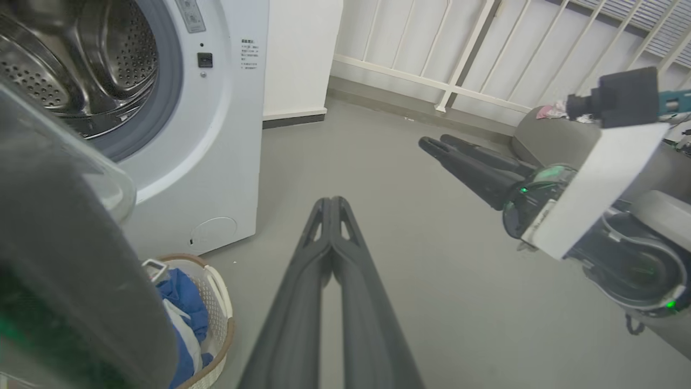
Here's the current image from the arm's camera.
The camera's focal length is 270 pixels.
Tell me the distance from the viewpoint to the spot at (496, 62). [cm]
158.4 cm
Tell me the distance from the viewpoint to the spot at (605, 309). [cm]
82.4 cm
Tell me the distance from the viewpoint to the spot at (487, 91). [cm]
170.0 cm
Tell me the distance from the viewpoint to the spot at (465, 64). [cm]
161.0 cm
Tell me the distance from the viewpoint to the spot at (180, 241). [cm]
58.9 cm
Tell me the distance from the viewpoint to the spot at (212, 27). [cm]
39.0 cm
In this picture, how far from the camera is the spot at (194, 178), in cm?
50.9 cm
